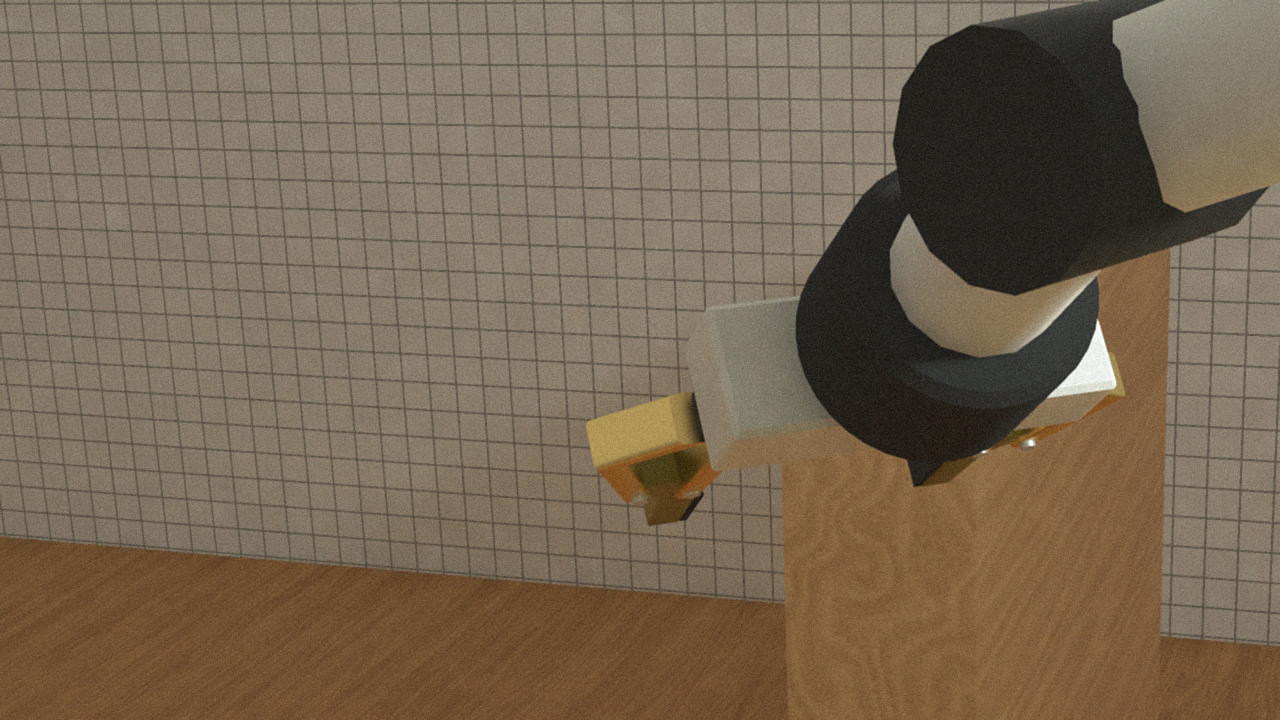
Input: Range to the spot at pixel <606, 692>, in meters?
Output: Roughly 2.421m
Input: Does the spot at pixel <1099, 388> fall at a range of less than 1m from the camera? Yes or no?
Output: Yes
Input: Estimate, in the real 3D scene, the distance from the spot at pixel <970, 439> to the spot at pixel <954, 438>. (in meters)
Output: Roughly 0.005m
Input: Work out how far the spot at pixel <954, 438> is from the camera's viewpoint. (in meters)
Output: Roughly 0.516m
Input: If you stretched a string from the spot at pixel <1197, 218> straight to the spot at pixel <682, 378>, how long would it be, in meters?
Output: Roughly 2.154m
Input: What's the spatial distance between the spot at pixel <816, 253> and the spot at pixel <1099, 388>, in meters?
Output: Roughly 1.944m
